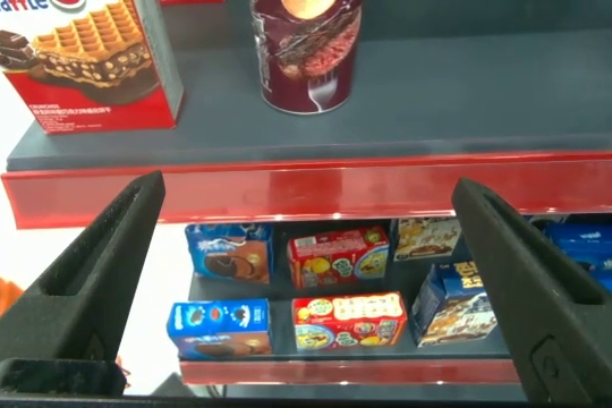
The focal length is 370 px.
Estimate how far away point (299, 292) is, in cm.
59.6
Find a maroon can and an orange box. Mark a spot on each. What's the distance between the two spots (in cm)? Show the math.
Maroon can: at (305, 28), depth ≈ 21.1 cm
Orange box: at (363, 319), depth ≈ 48.4 cm
Difference in the image plane ≈ 26.5 cm
Depth difference = 48.4 − 21.1 = 27.3 cm
Distance = √(difference in the image plane² + depth difference²) = √(26.5² + 27.3²) = 38.0 cm
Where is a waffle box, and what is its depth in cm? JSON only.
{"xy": [83, 54], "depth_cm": 21.7}
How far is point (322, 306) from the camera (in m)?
0.498
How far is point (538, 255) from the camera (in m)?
0.091
